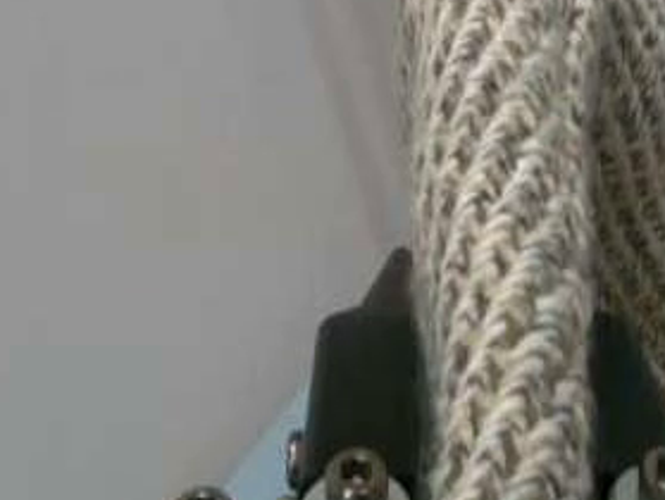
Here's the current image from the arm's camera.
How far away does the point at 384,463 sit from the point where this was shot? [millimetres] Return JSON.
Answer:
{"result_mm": 104}
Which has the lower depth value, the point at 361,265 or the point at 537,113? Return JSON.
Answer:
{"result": "point at 537,113"}
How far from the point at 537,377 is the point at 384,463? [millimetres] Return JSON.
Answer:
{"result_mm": 23}
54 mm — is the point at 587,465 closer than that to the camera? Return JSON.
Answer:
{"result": false}
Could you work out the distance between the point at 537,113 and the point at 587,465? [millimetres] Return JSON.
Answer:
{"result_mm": 41}
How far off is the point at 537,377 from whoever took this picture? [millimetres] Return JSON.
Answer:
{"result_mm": 104}
